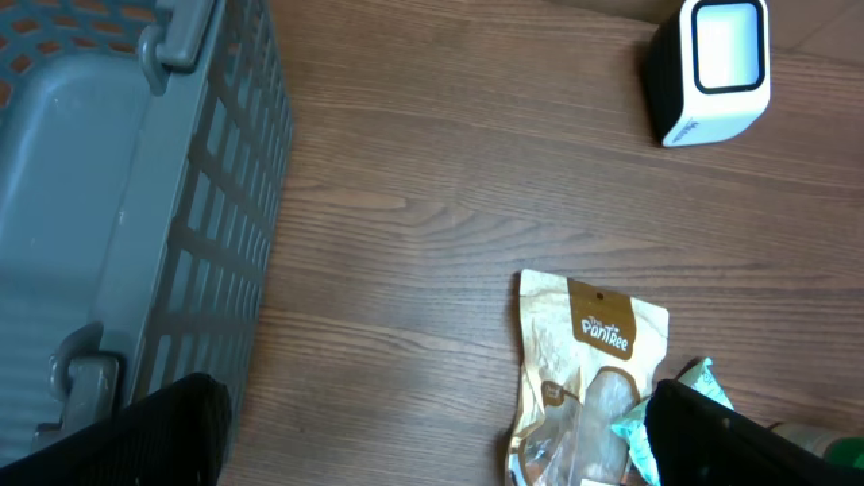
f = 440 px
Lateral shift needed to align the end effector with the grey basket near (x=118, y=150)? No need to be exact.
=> left by 29 centimetres
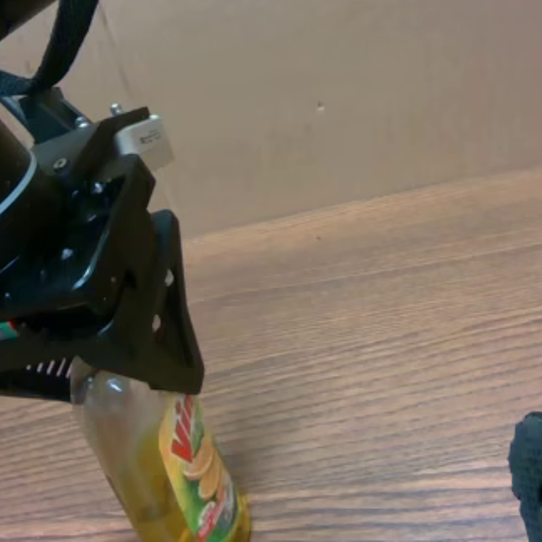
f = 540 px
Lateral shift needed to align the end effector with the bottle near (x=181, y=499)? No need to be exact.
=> left by 3 centimetres
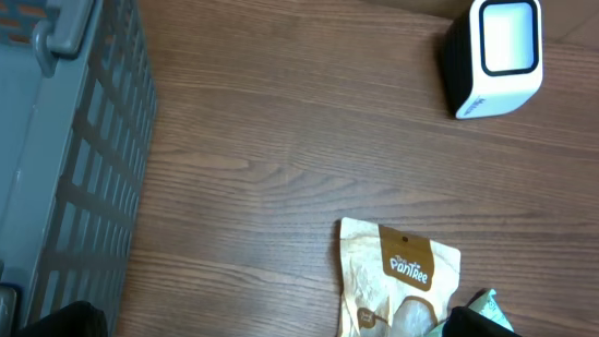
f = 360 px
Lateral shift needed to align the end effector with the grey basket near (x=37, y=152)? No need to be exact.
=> left by 9 centimetres
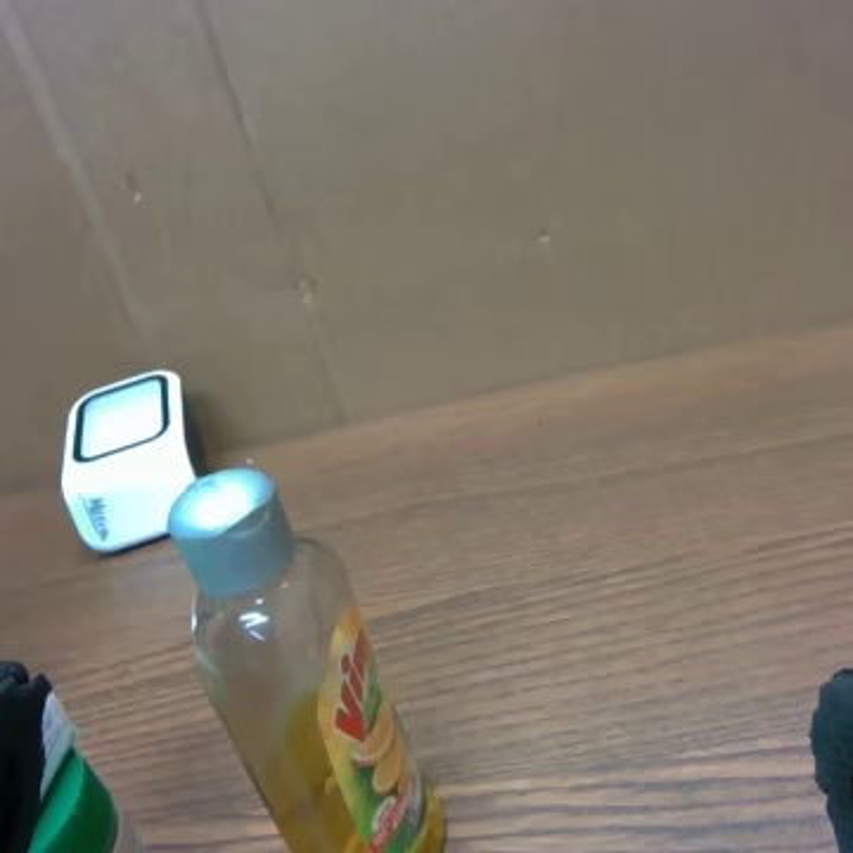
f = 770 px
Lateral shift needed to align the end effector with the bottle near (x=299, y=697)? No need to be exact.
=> left by 4 centimetres
